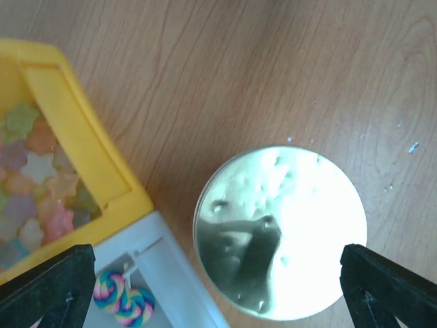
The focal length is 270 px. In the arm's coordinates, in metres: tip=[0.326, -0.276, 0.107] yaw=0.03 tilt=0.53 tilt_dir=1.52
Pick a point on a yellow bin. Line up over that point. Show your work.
Yellow bin: pixel (83, 130)
Spot straight below the gripper: (215, 246)
Gap right in the image ≈ -0.074 m
Gap up in the image ≈ 0.060 m
Image right, in the arm's axes = (cos(yaw), sin(yaw)) = (cos(0.03), sin(0.03)) = (1.000, 0.030)
Image up, in the arm's axes = (-sin(yaw), cos(yaw)) = (-0.030, 1.000)
Move = gap right * image right + gap up * image up = -0.074 * (1.000, 0.030) + 0.060 * (-0.030, 1.000) = (-0.076, 0.058) m
New position = tip + move = (0.326, -0.276) + (-0.076, 0.058) = (0.250, -0.218) m
Length of the move = sqrt((-0.076)^2 + 0.058^2) = 0.096 m
Lined up before moving (within 0.02 m)? 0.096 >= 0.02, so no
